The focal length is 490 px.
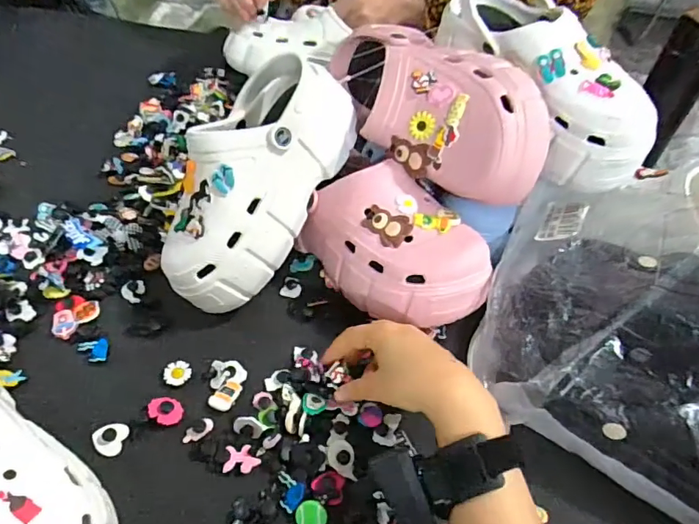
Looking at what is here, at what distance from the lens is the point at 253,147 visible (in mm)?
444

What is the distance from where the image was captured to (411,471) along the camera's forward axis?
32.8 centimetres

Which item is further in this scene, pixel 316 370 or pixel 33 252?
pixel 33 252

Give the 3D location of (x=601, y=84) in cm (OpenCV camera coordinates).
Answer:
(22.2, -15.3, 46.8)

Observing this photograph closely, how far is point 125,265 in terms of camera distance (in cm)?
51.9

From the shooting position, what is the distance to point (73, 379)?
16.67 inches

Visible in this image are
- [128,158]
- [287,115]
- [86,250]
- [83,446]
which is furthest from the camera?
[128,158]

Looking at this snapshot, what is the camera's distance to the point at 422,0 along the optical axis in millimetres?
716

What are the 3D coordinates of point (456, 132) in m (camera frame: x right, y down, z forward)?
(0.092, -0.109, 0.451)

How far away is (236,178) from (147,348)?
0.179 metres

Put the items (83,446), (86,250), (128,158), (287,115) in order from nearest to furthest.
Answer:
(83,446) < (287,115) < (86,250) < (128,158)

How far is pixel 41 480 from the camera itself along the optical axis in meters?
0.295

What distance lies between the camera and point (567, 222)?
487mm

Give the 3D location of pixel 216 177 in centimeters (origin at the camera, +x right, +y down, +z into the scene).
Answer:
(-11.5, -6.9, 43.0)

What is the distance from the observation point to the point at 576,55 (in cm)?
47.2

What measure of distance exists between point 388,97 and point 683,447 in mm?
370

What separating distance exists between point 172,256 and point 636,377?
39.2 centimetres

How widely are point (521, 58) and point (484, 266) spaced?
0.617 feet

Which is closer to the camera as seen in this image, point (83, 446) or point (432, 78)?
point (83, 446)

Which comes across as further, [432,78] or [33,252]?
[33,252]

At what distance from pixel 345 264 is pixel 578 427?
0.803 feet

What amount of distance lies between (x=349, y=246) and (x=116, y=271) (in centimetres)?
24.9

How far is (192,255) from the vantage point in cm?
43.4
